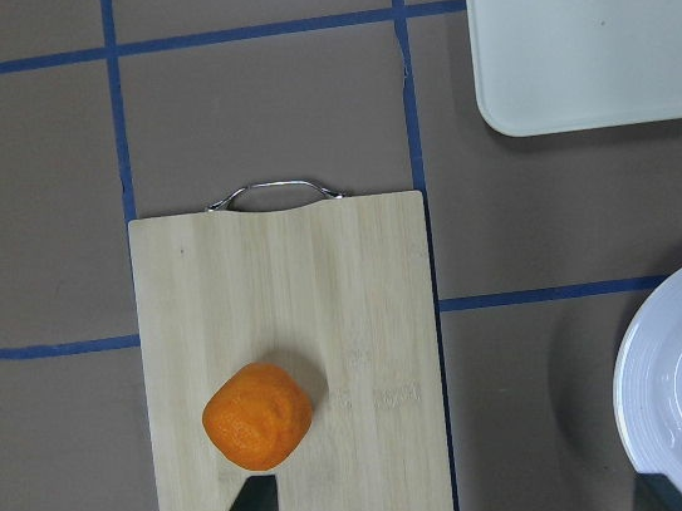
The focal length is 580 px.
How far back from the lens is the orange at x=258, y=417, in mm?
412
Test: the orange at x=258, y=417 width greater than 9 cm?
No
